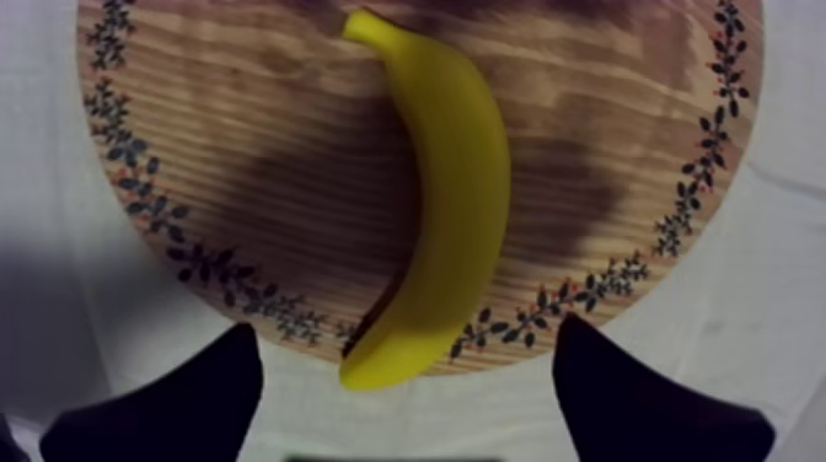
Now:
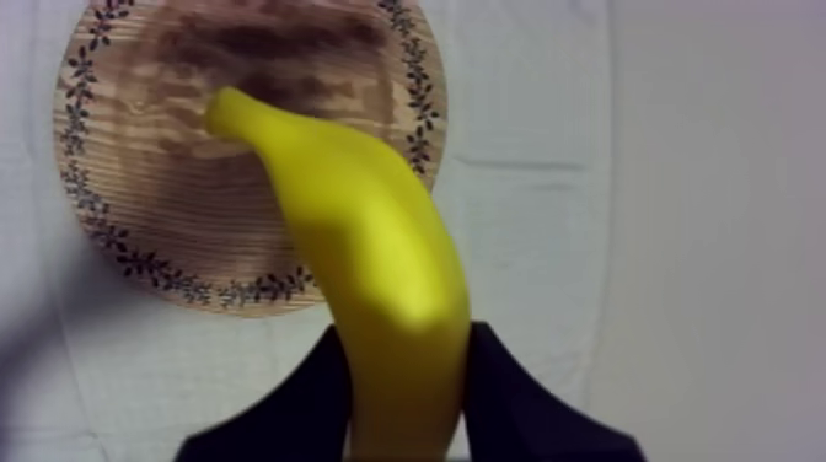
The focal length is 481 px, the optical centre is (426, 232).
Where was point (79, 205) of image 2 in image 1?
[110, 156]
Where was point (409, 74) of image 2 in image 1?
[719, 14]
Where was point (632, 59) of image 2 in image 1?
out of view
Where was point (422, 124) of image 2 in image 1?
[724, 104]
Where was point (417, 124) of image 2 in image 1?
[717, 102]
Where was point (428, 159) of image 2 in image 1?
[721, 164]
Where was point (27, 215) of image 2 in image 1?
[40, 160]
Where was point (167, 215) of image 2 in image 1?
[263, 189]
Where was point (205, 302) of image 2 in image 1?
[312, 343]
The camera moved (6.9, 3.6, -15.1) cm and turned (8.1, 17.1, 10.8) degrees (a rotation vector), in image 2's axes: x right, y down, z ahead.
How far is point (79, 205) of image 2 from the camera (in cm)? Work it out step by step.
Match in image 1: (110, 156)
Lens distortion: too large to triangulate
Depth: about 26.8 cm
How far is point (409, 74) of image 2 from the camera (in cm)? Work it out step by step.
Match in image 1: (719, 14)
Lens distortion: too large to triangulate
Depth: about 36.2 cm
